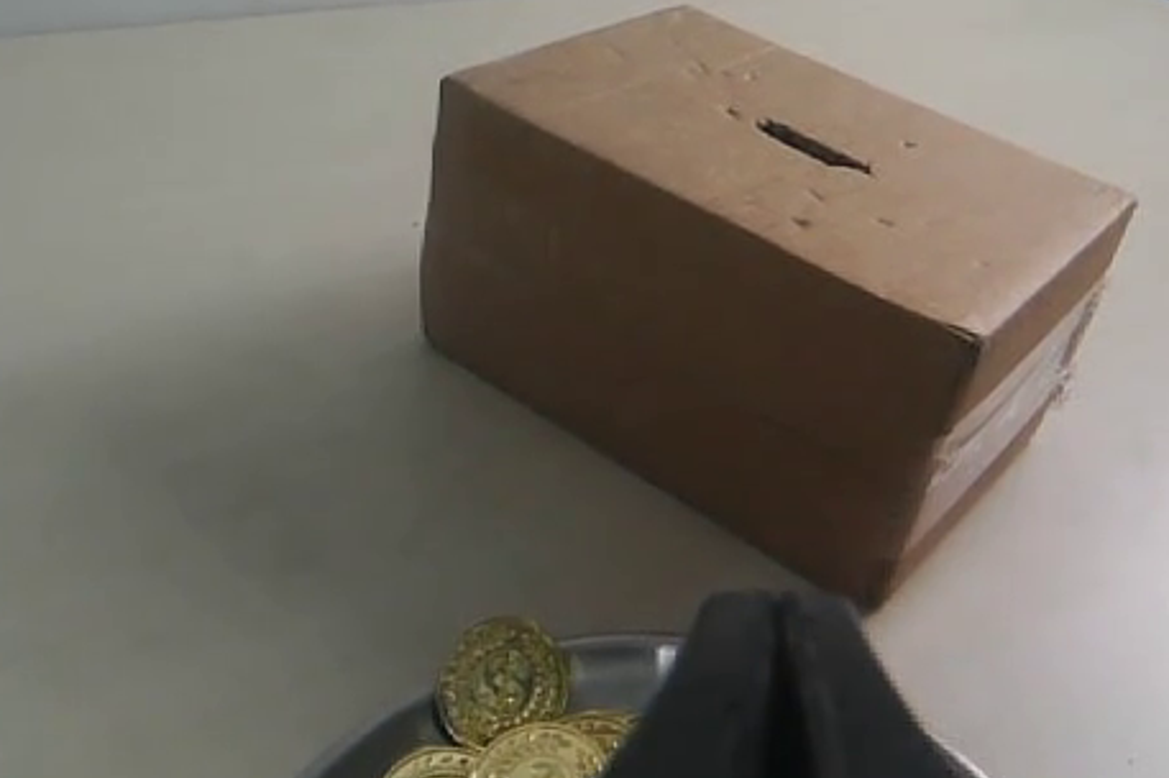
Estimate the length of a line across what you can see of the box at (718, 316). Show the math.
Real size ≈ 16.5 cm
Endpoints: (649, 479), (825, 67)
Apparent size = sqrt((825 - 649)^2 + (479 - 67)^2) = 448 px
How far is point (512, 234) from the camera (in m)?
0.403
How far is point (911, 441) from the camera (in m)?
0.346
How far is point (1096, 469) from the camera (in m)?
0.470
